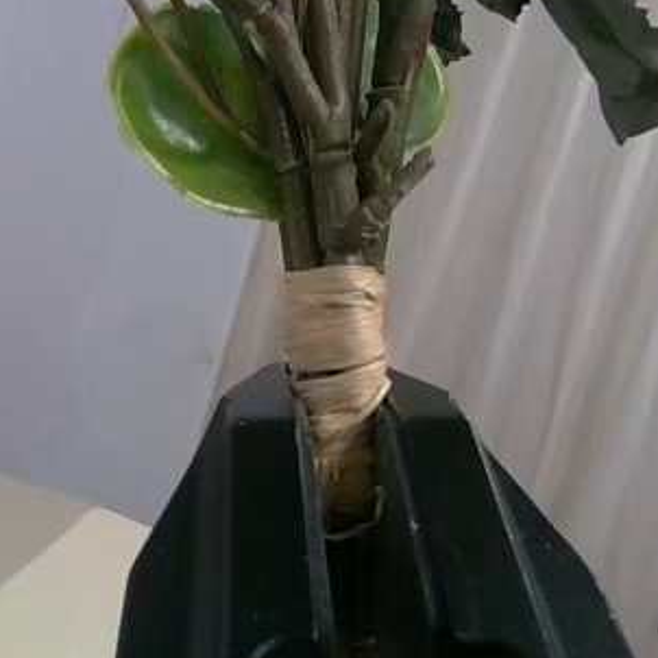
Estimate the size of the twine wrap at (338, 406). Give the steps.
Physical size: about 2.5 cm
Edges: (332, 266), (343, 512)
Size in the image = sqrt((343 - 332)^2 + (512 - 266)^2) = 246 px
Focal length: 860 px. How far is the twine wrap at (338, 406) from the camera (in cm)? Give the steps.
Distance = focal length * physical size / size in the image = 860 * 2.5 / 246 = 8.7 cm
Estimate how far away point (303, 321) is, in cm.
8.9
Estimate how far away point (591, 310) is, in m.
1.194
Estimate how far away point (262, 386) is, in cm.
9.0
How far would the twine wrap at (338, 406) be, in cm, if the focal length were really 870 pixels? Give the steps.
Distance = focal length * physical size / size in the image = 870 * 2.5 / 246 = 8.8 cm
